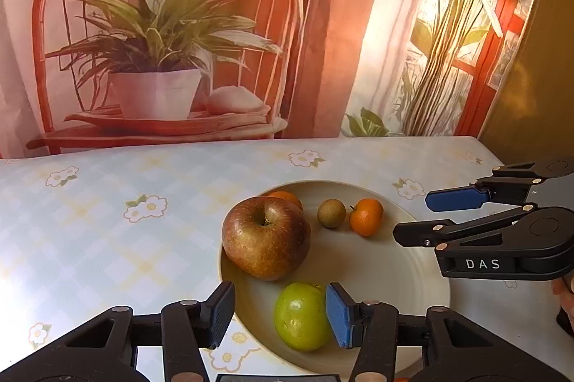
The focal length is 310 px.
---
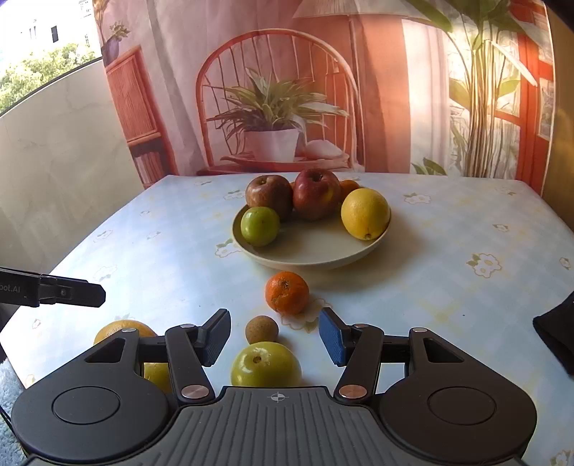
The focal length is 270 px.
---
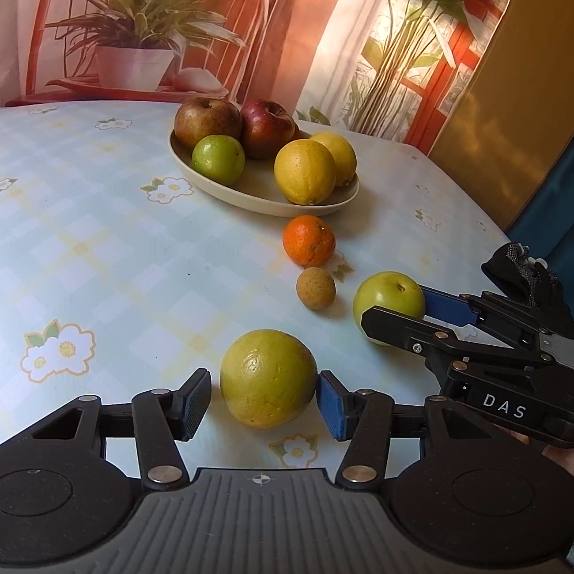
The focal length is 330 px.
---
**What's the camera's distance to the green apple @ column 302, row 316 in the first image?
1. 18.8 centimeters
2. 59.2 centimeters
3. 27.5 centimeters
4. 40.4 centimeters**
1. 18.8 centimeters

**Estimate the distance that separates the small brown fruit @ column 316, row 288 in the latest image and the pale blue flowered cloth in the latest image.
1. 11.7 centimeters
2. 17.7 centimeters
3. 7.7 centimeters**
2. 17.7 centimeters

